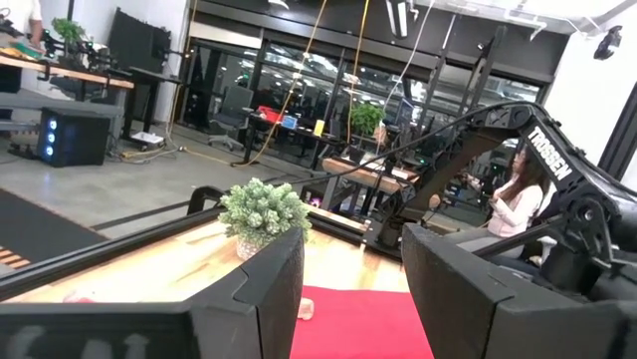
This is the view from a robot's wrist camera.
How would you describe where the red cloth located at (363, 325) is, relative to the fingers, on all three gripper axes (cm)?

right 5.0 centimetres / down 30.0 centimetres / forward 27.4 centimetres

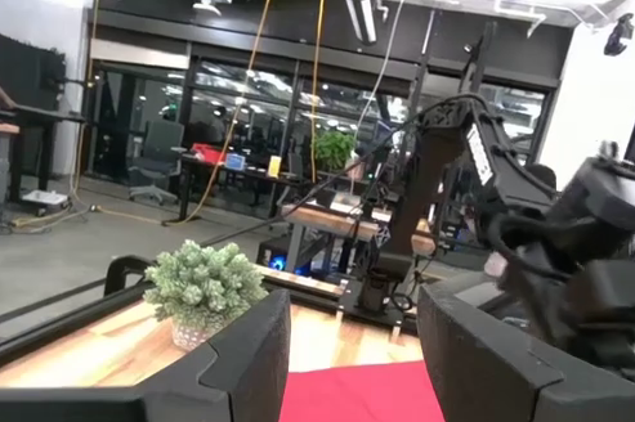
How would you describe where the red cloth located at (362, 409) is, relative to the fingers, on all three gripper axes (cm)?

right 4.7 centimetres / down 30.7 centimetres / forward 29.3 centimetres

